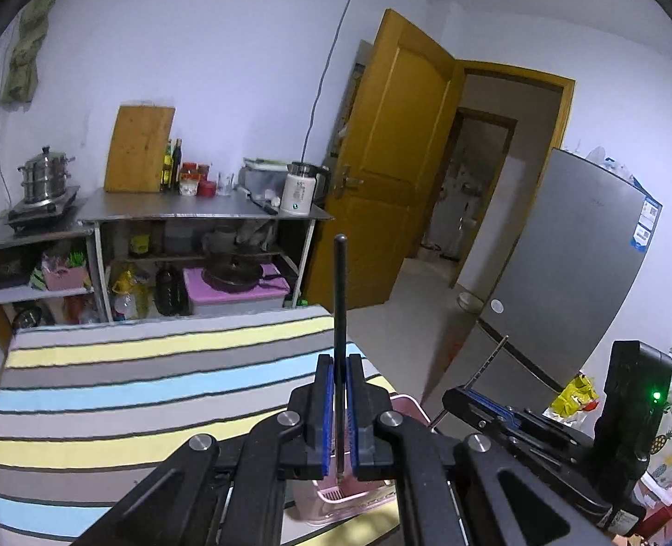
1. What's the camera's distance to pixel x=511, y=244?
2.40 metres
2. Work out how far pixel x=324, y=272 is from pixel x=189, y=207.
0.89 metres
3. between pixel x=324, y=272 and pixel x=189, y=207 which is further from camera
pixel x=324, y=272
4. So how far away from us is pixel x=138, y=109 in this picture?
0.96 metres
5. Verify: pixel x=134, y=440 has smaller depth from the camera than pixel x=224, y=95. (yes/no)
yes
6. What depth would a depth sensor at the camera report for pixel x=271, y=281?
1.47 metres
